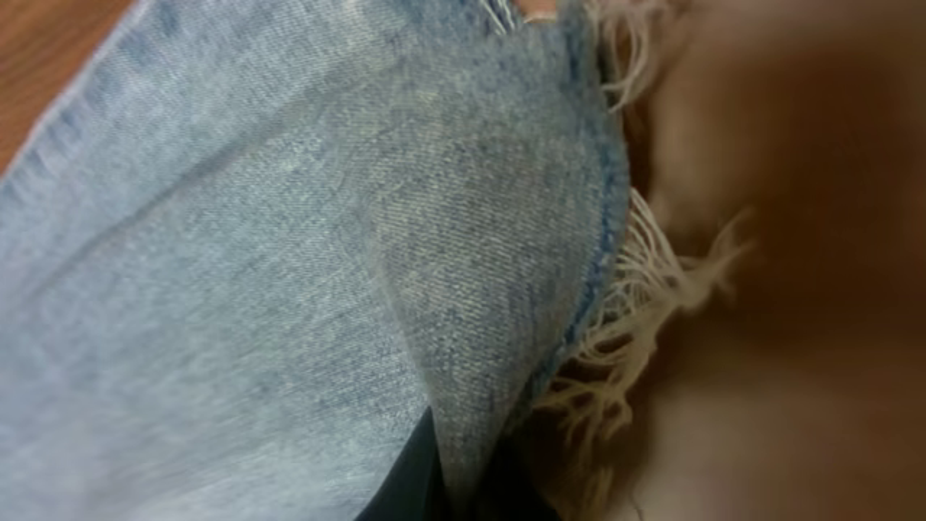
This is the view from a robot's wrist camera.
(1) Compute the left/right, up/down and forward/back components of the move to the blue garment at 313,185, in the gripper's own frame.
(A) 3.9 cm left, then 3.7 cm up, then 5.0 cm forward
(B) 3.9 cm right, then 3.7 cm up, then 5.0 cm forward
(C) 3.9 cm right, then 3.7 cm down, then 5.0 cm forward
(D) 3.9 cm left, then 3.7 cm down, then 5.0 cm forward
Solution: (A) 3.9 cm left, then 3.7 cm up, then 5.0 cm forward
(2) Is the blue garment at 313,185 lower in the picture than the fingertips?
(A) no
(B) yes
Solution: (A) no
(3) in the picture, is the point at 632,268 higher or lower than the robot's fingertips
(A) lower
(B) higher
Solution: (B) higher
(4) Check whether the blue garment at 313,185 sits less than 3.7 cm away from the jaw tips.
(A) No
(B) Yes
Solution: (A) No
